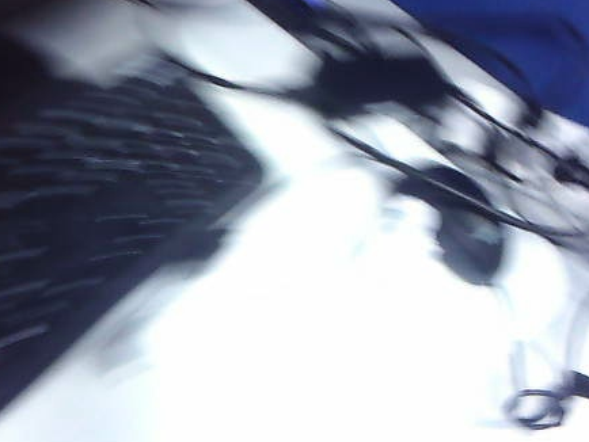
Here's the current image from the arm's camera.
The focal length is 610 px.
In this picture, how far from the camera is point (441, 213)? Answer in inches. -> About 18.9 in.
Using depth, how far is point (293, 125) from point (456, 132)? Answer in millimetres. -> 167 mm
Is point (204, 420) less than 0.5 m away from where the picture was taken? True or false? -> True
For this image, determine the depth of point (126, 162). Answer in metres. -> It's about 0.402 m away.
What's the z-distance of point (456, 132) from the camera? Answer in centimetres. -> Looks like 56.8 cm.
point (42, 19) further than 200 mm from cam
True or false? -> True
